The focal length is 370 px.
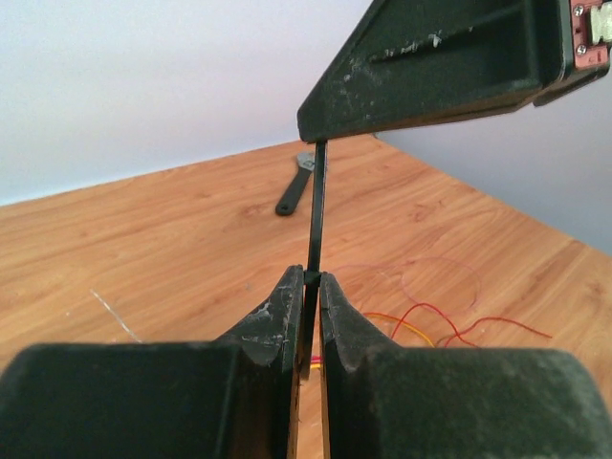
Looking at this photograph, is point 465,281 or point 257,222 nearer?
point 465,281

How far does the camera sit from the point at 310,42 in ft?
2.069

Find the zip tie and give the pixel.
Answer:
(315,210)

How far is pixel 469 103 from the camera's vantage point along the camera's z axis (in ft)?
0.402

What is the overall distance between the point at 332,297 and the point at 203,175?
1.536 ft

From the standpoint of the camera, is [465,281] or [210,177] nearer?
[465,281]

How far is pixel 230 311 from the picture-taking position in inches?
13.69

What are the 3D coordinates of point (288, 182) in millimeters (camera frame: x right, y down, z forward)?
(-35, -76, 558)

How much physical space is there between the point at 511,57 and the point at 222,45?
0.503 m

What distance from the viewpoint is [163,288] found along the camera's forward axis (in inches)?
14.11

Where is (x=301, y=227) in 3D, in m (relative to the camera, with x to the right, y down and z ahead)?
(-0.013, -0.007, 0.472)

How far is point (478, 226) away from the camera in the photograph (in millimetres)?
532

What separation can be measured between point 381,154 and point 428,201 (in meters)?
0.161

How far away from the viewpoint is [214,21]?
50.5 cm

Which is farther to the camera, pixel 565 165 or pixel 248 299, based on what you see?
pixel 565 165

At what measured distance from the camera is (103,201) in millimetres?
458

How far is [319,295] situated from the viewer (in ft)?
0.386

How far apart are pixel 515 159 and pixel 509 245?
0.651ft
